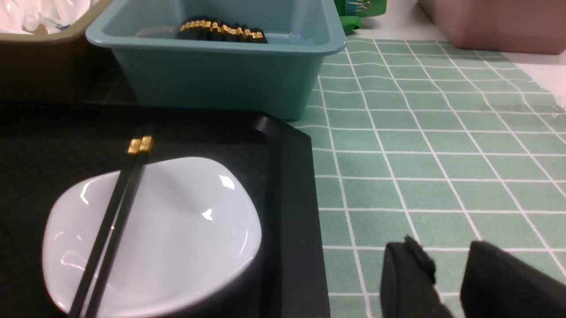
far object the spot at column 513, row 216 vs the spot at column 504, row 140:
spot at column 504, row 140
far object the spot at column 531, row 74 vs the spot at column 76, row 177:
spot at column 531, row 74
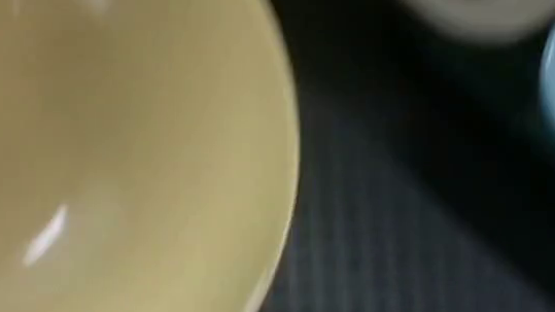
far object the spot at column 397, row 299 vs the spot at column 174, row 185:
spot at column 397, row 299
far object the spot at column 401, row 22 vs the spot at column 40, row 138:
spot at column 401, row 22
